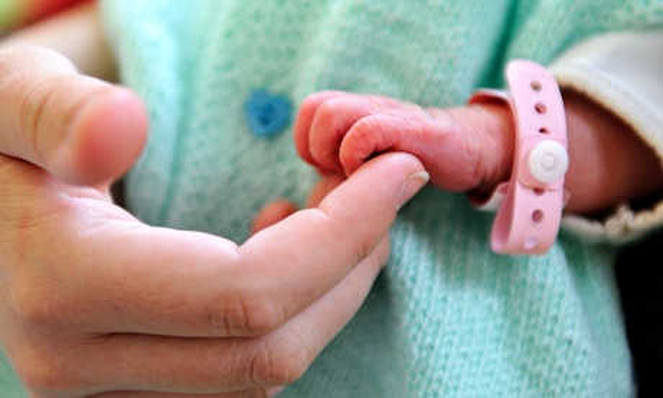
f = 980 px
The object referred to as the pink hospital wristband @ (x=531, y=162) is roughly 0.050 m long.
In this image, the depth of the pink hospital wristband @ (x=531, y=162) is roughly 0.252 m.
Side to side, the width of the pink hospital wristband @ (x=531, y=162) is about 0.014 m.
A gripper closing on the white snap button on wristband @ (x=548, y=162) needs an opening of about 0.011 m.
